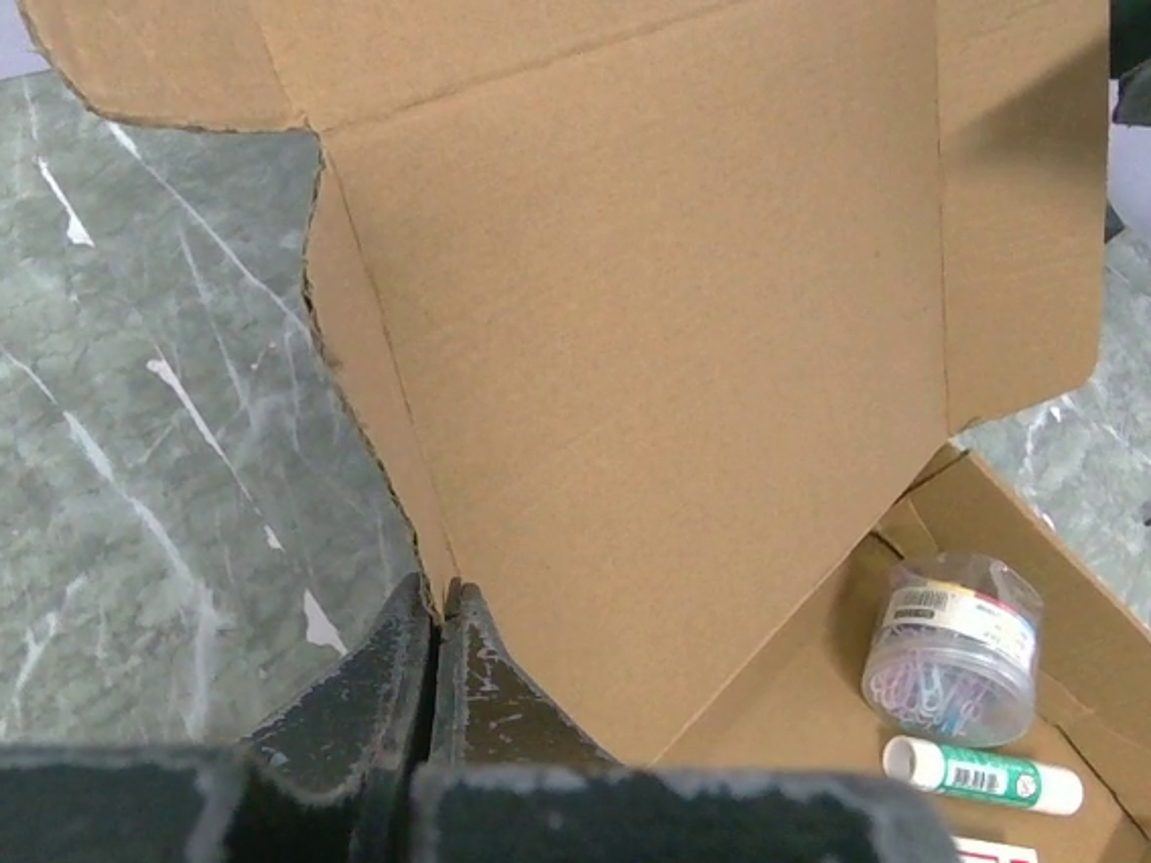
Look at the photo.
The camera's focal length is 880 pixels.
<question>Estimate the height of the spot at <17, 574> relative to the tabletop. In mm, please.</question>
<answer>approx. 0 mm</answer>
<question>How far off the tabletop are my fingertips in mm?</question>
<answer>approx. 173 mm</answer>
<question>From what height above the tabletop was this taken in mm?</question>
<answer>approx. 311 mm</answer>
